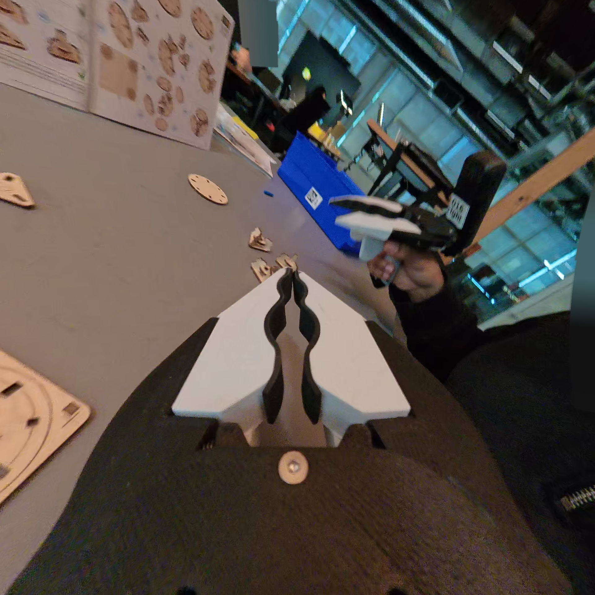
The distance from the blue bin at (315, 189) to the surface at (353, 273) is 212 mm.
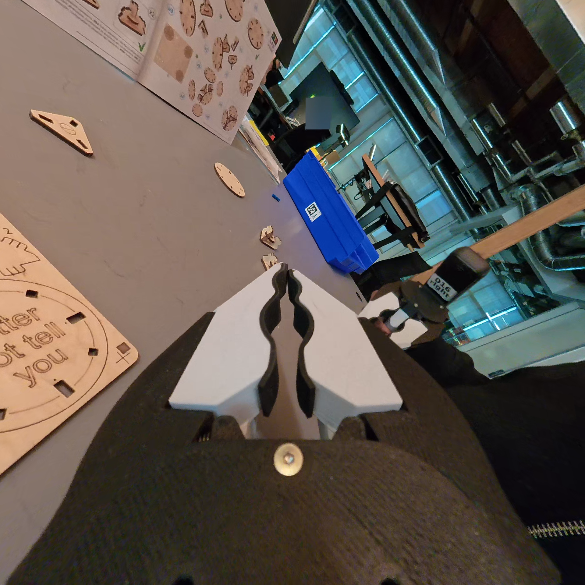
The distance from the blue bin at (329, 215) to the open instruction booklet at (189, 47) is 374 mm.
